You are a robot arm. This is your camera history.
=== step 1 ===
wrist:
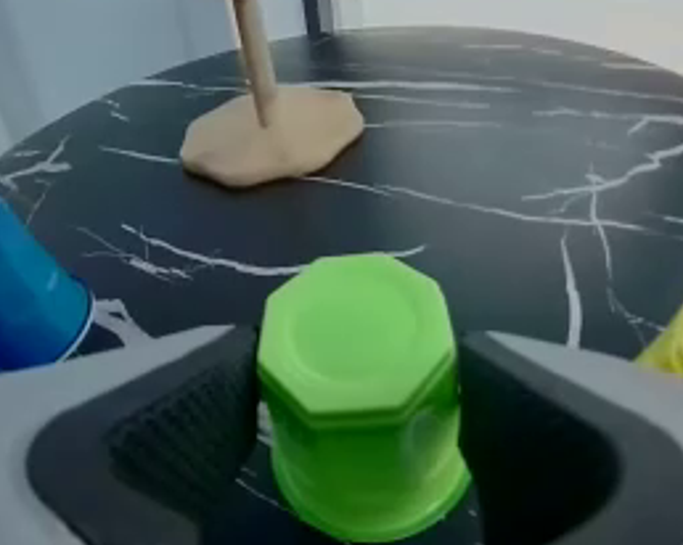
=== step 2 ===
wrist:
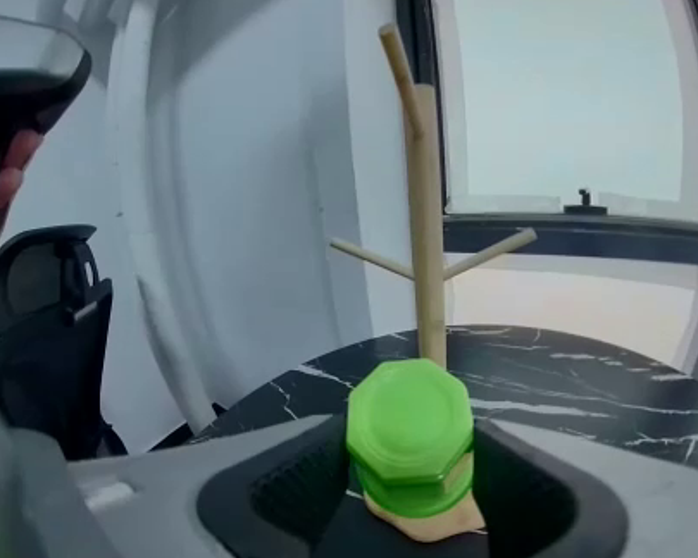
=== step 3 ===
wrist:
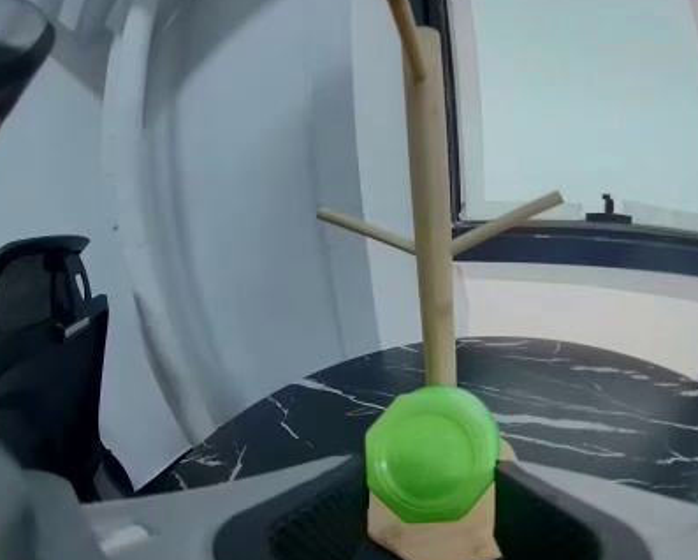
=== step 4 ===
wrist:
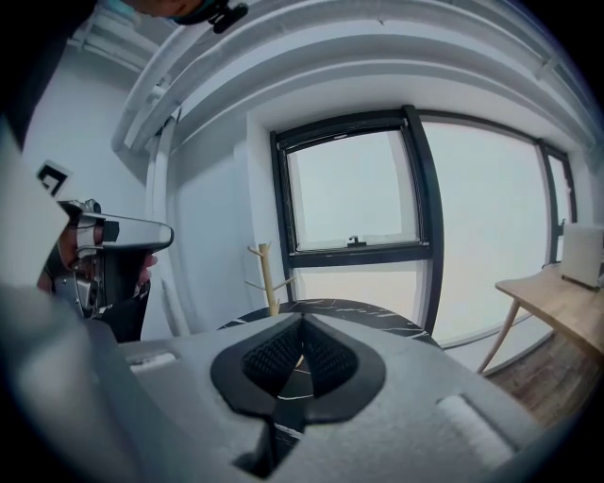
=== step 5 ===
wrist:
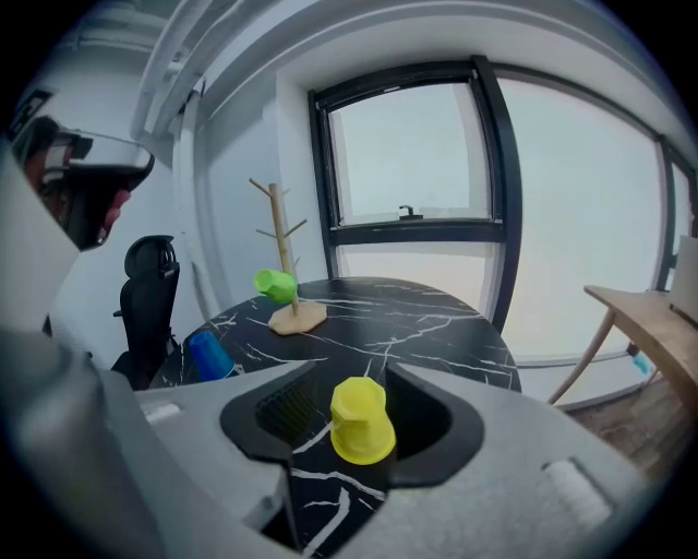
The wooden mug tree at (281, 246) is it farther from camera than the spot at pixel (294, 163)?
no

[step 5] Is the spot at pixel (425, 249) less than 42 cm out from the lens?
no

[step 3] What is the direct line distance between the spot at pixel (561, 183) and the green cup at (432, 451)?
A straight line from the spot at pixel (561, 183) to the green cup at (432, 451) would be 74.4 cm long.

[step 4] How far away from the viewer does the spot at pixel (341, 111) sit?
The spot at pixel (341, 111) is at a depth of 70.7 cm.

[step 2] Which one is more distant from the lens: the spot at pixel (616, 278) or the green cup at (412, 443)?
Between the spot at pixel (616, 278) and the green cup at (412, 443), the more distant from the lens is the spot at pixel (616, 278).

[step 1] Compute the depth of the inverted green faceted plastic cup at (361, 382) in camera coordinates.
The picture puts the inverted green faceted plastic cup at (361, 382) at a depth of 10.3 cm.

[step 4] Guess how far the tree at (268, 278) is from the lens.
The camera's distance to the tree at (268, 278) comes out to 35.6 cm.

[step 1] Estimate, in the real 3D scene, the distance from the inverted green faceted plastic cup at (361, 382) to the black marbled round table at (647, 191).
The inverted green faceted plastic cup at (361, 382) and the black marbled round table at (647, 191) are 23.0 cm apart.

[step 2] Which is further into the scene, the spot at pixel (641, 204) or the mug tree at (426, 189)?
Of the spot at pixel (641, 204) and the mug tree at (426, 189), the one farther from the camera is the spot at pixel (641, 204).

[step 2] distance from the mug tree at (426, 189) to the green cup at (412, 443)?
The mug tree at (426, 189) and the green cup at (412, 443) sit about 13.7 cm from each other.

